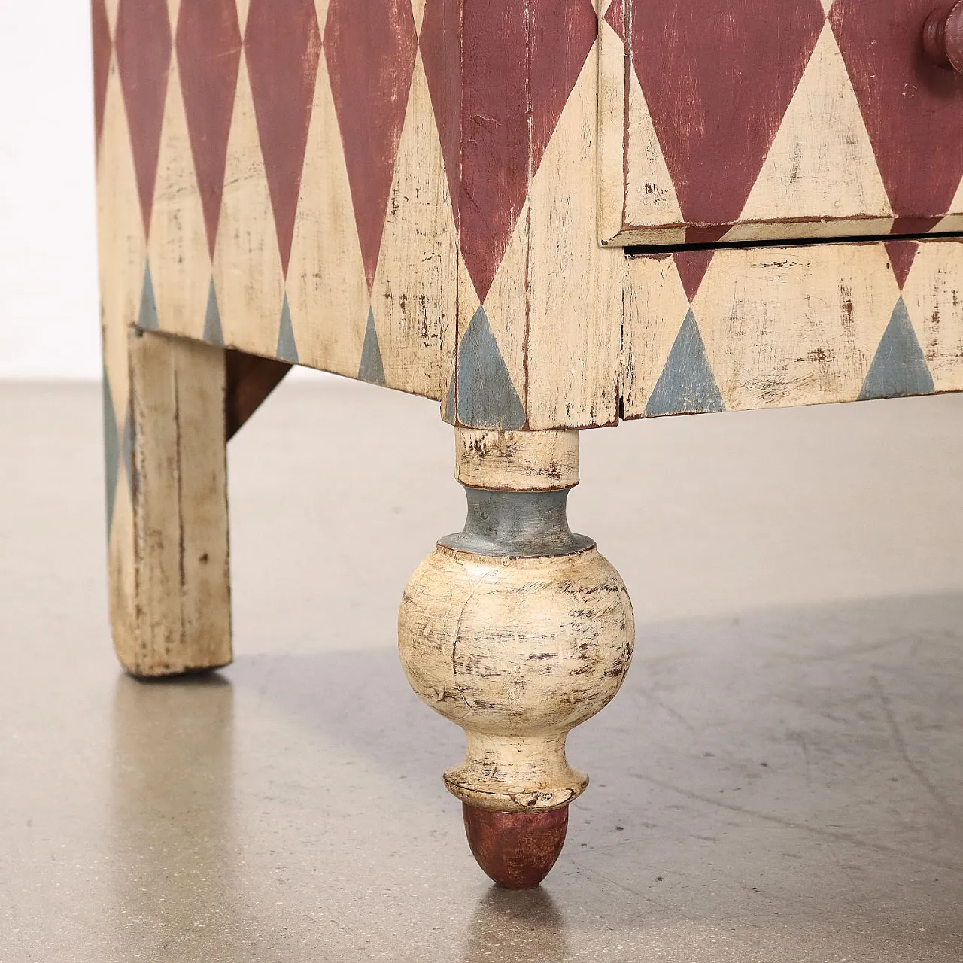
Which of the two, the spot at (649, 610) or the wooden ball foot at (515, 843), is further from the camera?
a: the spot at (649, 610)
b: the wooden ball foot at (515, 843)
a: the spot at (649, 610)
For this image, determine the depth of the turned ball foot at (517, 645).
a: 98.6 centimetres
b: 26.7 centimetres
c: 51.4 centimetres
a: 98.6 centimetres
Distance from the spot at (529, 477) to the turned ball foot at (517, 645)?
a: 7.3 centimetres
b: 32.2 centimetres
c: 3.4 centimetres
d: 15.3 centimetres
a: 7.3 centimetres
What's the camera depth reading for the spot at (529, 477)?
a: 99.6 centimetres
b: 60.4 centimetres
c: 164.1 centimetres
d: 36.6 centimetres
a: 99.6 centimetres
